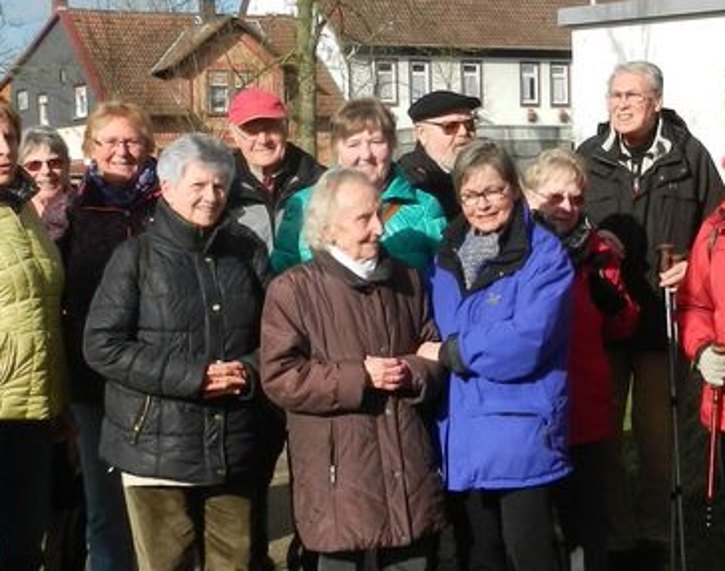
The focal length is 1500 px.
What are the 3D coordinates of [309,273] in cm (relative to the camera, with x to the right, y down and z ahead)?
(-16, -4, 475)

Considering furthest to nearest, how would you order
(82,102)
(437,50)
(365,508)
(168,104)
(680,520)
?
(82,102)
(168,104)
(437,50)
(680,520)
(365,508)

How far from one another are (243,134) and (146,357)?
4.60 feet

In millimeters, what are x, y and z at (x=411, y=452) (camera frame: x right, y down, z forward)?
(155, 523, 4740)

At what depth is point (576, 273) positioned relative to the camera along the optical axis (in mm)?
5141

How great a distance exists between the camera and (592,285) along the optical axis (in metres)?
5.26

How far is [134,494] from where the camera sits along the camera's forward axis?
4.93 meters

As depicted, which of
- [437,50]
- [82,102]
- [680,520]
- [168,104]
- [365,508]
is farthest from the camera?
[82,102]

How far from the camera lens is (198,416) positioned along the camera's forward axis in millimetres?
4816

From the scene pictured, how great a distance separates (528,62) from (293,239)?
143ft

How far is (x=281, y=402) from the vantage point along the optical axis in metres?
4.65

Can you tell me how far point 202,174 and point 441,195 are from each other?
113cm

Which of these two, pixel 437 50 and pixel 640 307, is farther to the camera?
pixel 437 50

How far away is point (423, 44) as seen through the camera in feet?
84.5

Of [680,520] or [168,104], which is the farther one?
[168,104]

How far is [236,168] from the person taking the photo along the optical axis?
521 cm

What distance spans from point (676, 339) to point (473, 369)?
1.16m

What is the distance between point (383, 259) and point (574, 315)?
29.4 inches

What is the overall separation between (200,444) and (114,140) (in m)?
1.38

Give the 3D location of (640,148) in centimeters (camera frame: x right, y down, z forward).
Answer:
(105, -52, 562)

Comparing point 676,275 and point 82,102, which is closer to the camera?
point 676,275

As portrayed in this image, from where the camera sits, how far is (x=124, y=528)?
5.56 meters

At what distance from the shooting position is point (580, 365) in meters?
5.16
